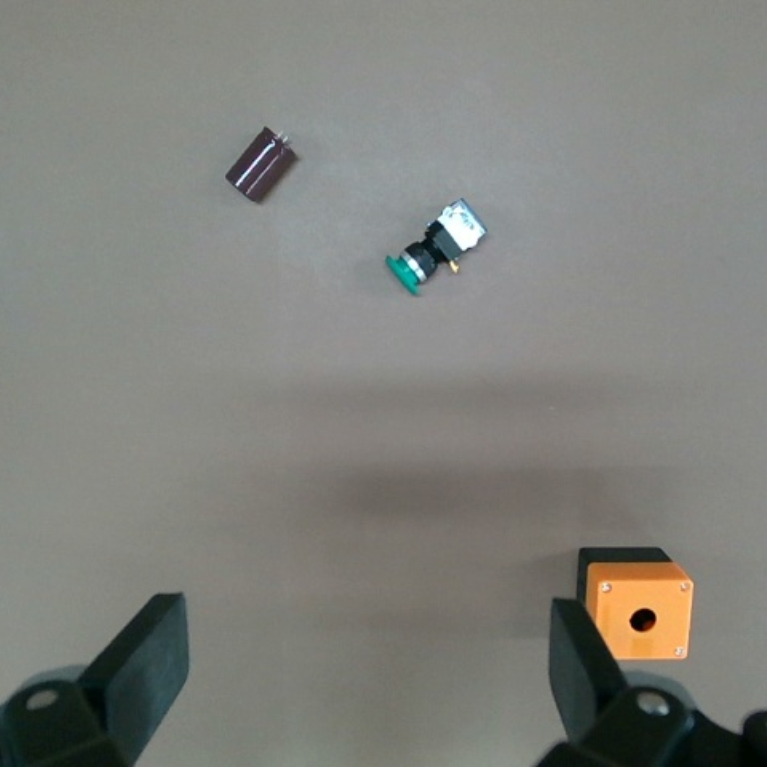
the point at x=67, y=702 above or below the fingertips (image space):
Below
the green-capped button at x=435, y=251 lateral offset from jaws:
Right: 3.0 centimetres
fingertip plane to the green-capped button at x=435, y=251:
34.4 centimetres
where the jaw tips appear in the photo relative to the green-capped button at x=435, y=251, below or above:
Below
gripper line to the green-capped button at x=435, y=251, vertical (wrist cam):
Up: 12.7 centimetres
